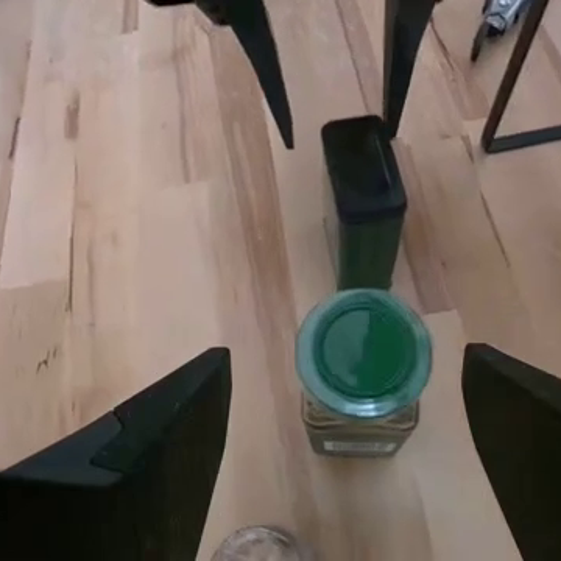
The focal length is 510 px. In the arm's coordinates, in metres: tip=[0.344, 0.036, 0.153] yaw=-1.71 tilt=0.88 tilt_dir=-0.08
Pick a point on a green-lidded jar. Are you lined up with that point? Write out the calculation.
Green-lidded jar: pixel (363, 351)
Where the gripper would land if lowered vertically: (349, 433)
Offset right in the image ≈ 0.005 m
Offset up in the image ≈ 0.025 m
Image right, in the arm's axes = (cos(yaw), sin(yaw)) = (cos(-1.71), sin(-1.71)) = (-0.139, -0.990)
Image up, in the arm's axes = (-sin(yaw), cos(yaw)) = (0.990, -0.139)
Move = offset right × image right + offset up × image up = 0.005 × (-0.139, -0.990) + 0.025 × (0.990, -0.139) = (0.024, -0.008) m
New position = tip + move = (0.344, 0.036) + (0.024, -0.008) = (0.368, 0.028) m
Distance to move = √(0.024² + (-0.008)²) = 0.025 m
Lined up (within 0.02 m)? 0.025 ≥ 0.02, so no
